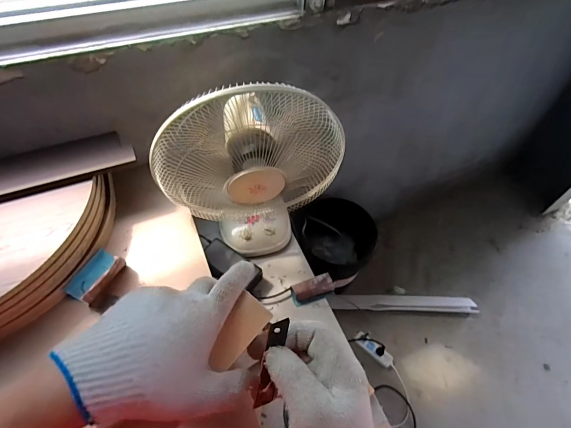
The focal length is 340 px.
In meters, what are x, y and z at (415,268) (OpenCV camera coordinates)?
(0.650, 0.272, 1.689)

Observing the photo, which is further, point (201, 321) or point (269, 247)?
point (269, 247)

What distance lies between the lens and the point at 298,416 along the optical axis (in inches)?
9.69

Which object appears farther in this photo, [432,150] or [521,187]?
[521,187]

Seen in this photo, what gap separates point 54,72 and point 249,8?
457mm

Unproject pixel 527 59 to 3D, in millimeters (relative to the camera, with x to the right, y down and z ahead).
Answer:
(956, -610, 1330)

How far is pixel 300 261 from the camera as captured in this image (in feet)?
3.278

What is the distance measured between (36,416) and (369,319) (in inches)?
54.35

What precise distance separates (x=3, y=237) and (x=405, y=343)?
143.3cm

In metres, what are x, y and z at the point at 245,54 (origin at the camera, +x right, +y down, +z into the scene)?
(-0.098, -0.395, 0.830)

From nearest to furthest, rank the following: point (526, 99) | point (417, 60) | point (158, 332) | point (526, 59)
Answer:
point (158, 332) < point (417, 60) < point (526, 59) < point (526, 99)

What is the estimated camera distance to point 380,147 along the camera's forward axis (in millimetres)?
1355

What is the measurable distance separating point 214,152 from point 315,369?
582 millimetres

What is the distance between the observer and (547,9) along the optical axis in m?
1.178

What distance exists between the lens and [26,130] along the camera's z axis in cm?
78.8

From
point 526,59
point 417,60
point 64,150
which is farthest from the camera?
point 526,59

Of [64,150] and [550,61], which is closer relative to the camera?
[64,150]

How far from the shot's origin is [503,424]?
133.5 cm

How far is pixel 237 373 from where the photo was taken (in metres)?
0.283

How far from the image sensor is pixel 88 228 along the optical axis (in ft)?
2.385

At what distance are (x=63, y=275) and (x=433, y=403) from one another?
1.399 meters

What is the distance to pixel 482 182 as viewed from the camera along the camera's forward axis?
1.901 meters

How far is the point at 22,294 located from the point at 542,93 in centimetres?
205.6
